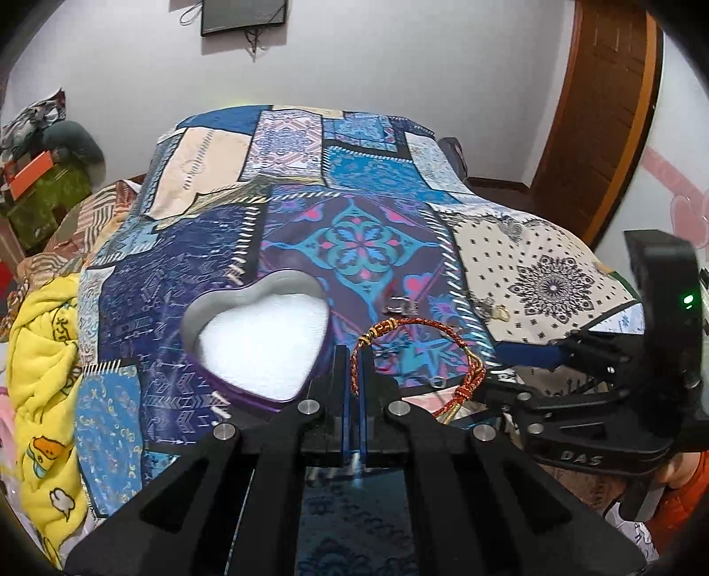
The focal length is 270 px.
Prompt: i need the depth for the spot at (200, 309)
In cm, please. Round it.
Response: 16

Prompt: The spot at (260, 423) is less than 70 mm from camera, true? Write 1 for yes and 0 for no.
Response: 0

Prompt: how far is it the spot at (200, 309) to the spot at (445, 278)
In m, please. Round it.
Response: 0.22

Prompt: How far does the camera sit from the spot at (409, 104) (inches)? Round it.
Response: 50

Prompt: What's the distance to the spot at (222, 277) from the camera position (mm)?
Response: 207

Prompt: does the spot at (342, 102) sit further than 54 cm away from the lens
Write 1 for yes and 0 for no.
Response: 1

